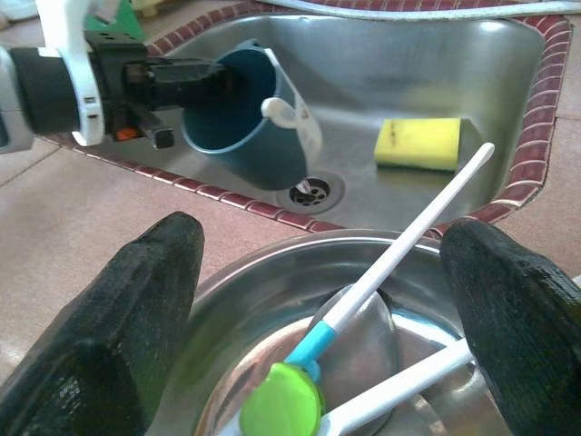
1. After rotating the image 360 degrees, does the yellow sponge located at (420, 143) appear to the left of the mug located at (259, 129)?
No.
2. A bar sliding in from the right side of the image would reach which one last, the yellow sponge located at (420, 143) or the mug located at (259, 129)?
The mug.
